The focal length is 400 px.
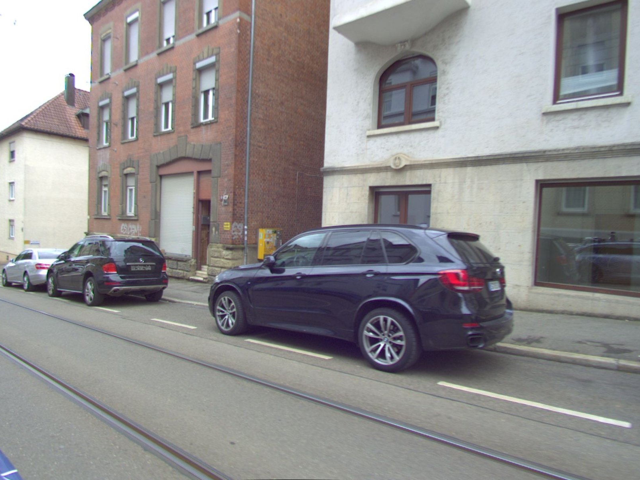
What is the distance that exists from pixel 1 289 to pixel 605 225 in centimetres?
1989

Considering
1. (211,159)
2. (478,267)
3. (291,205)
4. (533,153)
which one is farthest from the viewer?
(291,205)

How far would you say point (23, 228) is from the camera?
2624 centimetres

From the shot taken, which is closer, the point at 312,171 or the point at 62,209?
the point at 312,171

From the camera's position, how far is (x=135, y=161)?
53.8 ft

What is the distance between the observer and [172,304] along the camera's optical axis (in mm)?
10567

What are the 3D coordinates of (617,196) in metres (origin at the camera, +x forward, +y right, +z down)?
(10.59, 7.47, -1.07)

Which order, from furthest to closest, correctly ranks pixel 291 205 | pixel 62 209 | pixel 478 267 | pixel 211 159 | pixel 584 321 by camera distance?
pixel 62 209 → pixel 291 205 → pixel 211 159 → pixel 584 321 → pixel 478 267

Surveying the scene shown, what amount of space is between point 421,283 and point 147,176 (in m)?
14.3

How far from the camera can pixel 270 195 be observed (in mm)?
13904

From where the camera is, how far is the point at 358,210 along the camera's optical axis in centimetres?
978

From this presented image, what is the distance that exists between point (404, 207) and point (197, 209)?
285 inches

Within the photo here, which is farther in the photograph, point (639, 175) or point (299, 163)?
point (299, 163)

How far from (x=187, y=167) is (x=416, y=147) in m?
8.79

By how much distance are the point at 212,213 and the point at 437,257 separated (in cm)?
1120

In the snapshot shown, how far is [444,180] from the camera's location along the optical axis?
28.0ft

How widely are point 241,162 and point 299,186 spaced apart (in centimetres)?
291

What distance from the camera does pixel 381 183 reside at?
30.9 ft

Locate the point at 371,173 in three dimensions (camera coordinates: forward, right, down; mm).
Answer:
(9563, 1212, -1535)

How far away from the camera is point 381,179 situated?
9.40 metres

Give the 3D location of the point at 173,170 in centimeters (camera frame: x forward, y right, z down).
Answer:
(1484, -560, -256)

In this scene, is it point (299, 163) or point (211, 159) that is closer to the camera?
point (211, 159)

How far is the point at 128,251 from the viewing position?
32.2 feet
